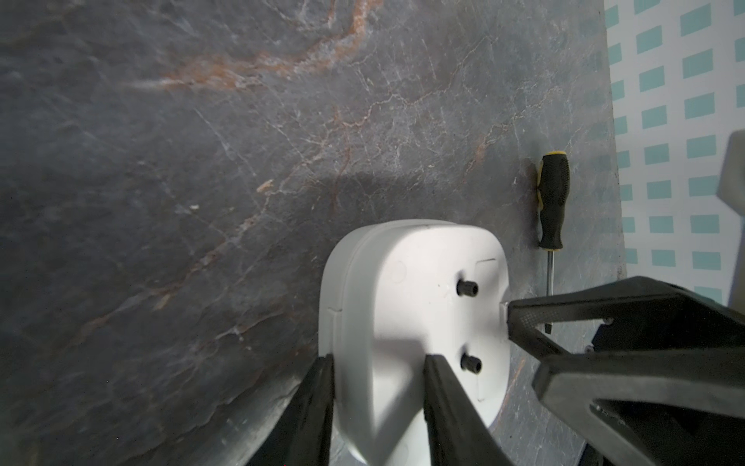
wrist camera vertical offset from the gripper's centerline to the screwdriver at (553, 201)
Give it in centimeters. up: 0.3
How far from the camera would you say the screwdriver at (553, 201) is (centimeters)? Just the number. 22.7
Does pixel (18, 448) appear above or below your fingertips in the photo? below
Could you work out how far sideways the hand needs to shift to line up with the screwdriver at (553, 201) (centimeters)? right: 15.4
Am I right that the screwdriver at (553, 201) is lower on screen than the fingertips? no
